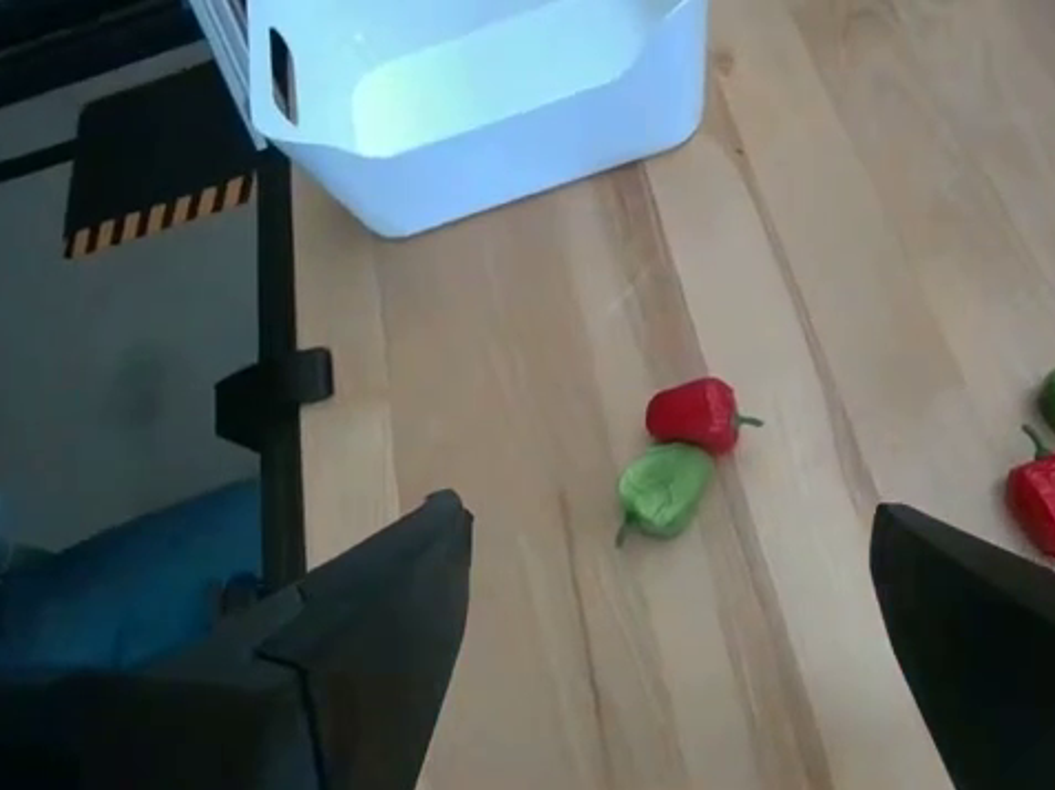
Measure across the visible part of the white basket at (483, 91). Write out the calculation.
True span: about 19.4 cm
Edges: (255, 119), (700, 119)
Apparent span = 700 - 255 = 445 px
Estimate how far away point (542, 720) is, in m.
0.260
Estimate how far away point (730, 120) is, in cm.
34.6
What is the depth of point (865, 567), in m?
0.259
